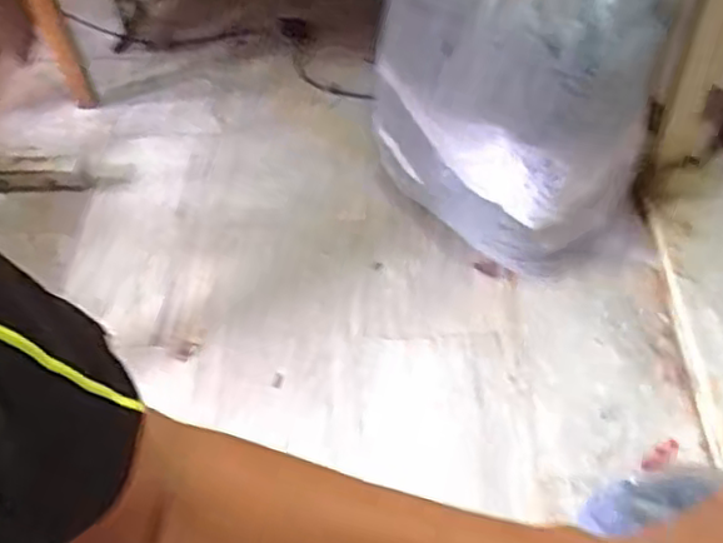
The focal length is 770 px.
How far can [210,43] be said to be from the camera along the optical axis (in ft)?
6.591

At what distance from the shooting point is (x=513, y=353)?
1.419 meters

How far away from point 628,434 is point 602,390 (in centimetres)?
8.8

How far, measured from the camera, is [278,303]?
1.572 meters

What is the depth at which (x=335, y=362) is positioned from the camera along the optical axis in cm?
148.9

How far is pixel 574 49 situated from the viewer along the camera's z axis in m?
1.081

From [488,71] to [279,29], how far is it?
0.986m

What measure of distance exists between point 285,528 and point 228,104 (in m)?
1.682

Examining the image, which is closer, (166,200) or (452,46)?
(452,46)

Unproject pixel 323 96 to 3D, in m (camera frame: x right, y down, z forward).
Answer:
(-0.091, -0.431, 1.907)

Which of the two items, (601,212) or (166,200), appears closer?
(601,212)

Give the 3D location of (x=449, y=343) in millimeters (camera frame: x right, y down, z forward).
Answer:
(167, 134, 1442)

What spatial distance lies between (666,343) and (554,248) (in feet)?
0.895

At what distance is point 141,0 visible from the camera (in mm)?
2158

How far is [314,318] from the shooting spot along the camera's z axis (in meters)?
1.532

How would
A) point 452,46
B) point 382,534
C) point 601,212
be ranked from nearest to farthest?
1. point 382,534
2. point 452,46
3. point 601,212

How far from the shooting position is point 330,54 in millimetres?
1933

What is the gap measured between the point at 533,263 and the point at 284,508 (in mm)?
1192

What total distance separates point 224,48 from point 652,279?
120.2cm

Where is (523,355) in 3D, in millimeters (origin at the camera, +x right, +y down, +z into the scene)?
(303, 157, 1416)

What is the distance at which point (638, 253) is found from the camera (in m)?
1.489

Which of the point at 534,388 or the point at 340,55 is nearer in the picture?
the point at 534,388

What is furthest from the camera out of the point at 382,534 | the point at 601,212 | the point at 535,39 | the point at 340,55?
the point at 340,55
